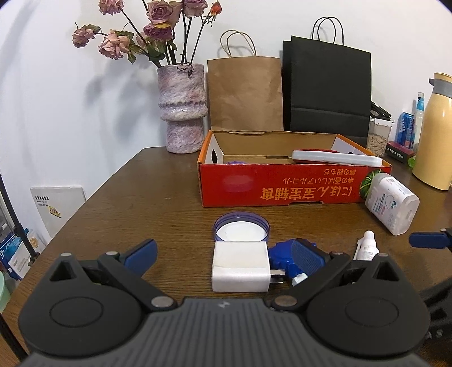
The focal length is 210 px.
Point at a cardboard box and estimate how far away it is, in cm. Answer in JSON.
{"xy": [269, 179], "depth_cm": 28.8}
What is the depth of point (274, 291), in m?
0.18
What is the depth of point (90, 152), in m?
0.67
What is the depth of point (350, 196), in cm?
30.3
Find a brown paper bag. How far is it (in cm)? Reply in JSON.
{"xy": [245, 89], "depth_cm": 51.6}
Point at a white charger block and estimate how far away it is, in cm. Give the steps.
Location: (240, 265)
Edge pixels: (212, 266), (270, 267)
Size in the image = √((270 − 212)² + (267 − 266)²) = 58 px
Physical size ≈ 5.0 cm
Distance = focal length × physical size / size in the image = 210 × 5.0 / 58 = 18.1 cm
